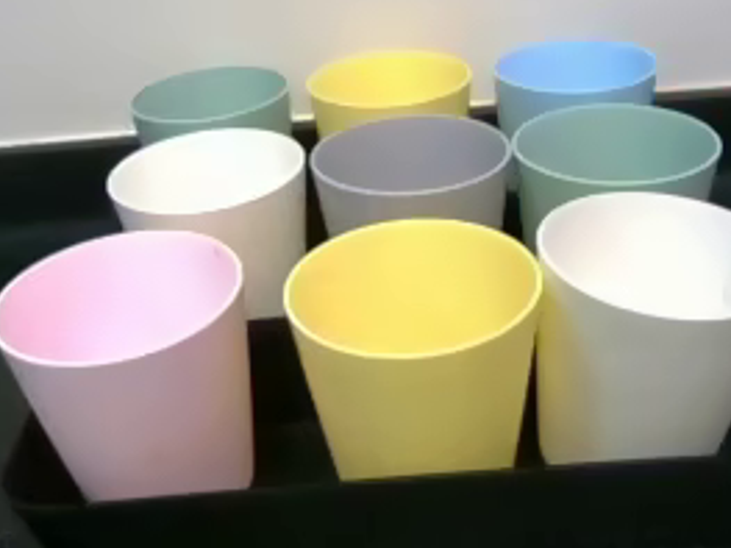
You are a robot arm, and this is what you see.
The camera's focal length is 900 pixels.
### Tell me how wide the yellow cup @ (415, 293) is. (Unit: centimetres)
The yellow cup @ (415, 293) measures 6.1 cm across.

### Looking at this photo, what's the depth of the yellow cup @ (415, 293), in centimetres?
The yellow cup @ (415, 293) appears at a camera distance of 28.6 cm.

### What distance is the white cup @ (668, 268) from the camera at, in centimetres?
The estimated depth of the white cup @ (668, 268) from the camera is 28.1 cm.

